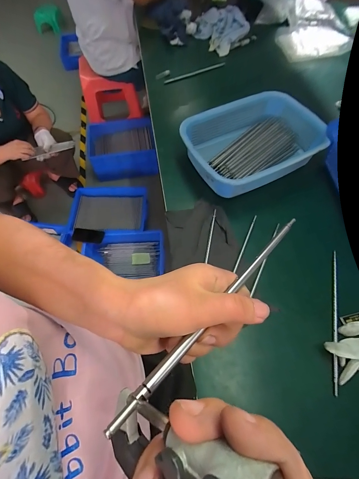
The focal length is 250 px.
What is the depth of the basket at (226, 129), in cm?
63.6
